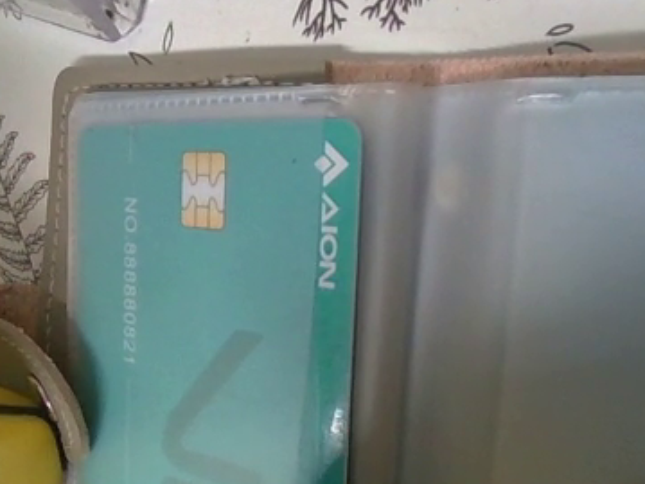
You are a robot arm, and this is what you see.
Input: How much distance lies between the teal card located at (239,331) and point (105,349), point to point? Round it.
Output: 3 cm.
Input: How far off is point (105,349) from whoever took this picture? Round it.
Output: 12 cm.
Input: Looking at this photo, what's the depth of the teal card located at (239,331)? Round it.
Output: 10 cm.
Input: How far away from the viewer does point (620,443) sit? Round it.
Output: 8 cm.
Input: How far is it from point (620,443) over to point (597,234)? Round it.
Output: 2 cm.
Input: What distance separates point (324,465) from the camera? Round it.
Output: 9 cm.
